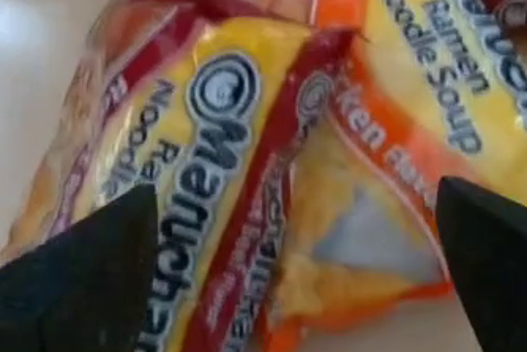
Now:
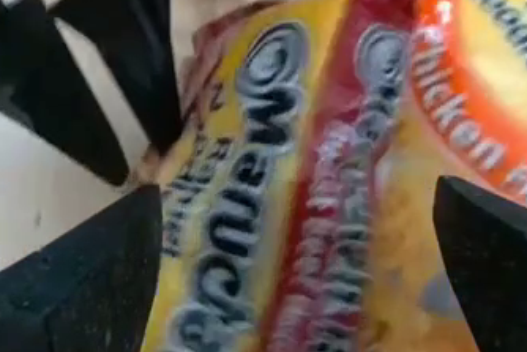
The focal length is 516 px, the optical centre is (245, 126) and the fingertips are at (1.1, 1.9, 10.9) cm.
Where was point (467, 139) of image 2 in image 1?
[358, 125]
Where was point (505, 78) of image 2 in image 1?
[395, 70]
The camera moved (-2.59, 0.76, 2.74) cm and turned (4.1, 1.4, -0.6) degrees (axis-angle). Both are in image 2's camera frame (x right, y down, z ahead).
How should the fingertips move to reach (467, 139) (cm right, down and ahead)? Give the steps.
Match in image 1: (358, 125)
Lens distortion: small
With the camera's turn undone = (358, 125) rotated by (-4.1, -1.4, 0.6) degrees = (345, 163)
Shift in x = 345 − 467 = -122 px
Pixels from centre = 345 − 245 = 100 px
Depth = (focal length × move right − pixels from centre × move ahead) / shift = (516 × (-2.59) − 100 × 2.74) / (-122) = (-1336.44 − 274) / (-122) = -1610.44 / (-122) = 13.2 cm
Right of the camera = (x − centre x) × depth / focal length = (467 − 245) × 13.2 / 516 = 5.7 cm
Down from the camera = (y − centre y) × depth / focal length = (139 − 126) × 13.2 / 516 = 0.3 cm
From the fingertips = (right, down, depth) − fingertips = (5.7, 0.3, 13.2) − (1.1, 1.9, 10.9) = (4.6, -1.6, 2.3) cm
Would closing now pinch that exact spot? no
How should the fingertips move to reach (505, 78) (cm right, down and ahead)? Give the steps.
Match in image 1: (395, 70)
Lens distortion: small
With the camera's turn undone = (395, 70) rotated by (-4.1, -1.4, 0.6) degrees = (381, 109)
Shift in x = 381 − 505 = -124 px
Pixels from centre = 381 − 245 = 136 px
Depth = (focal length × move right − pixels from centre × move ahead) / shift = (516 × (-2.59) − 136 × 2.74) / (-124) = (-1336.44 − 372.64) / (-124) = -1709.08 / (-124) = 13.8 cm
Right of the camera = (x − centre x) × depth / focal length = (505 − 245) × 13.8 / 516 = 7.0 cm
Down from the camera = (y − centre y) × depth / focal length = (78 − 126) × 13.8 / 516 = -1.3 cm
From the fingertips = (right, down, depth) − fingertips = (7.0, -1.3, 13.8) − (1.1, 1.9, 10.9) = (5.9, -3.2, 2.9) cm
Would closing now pinch that exact spot? no
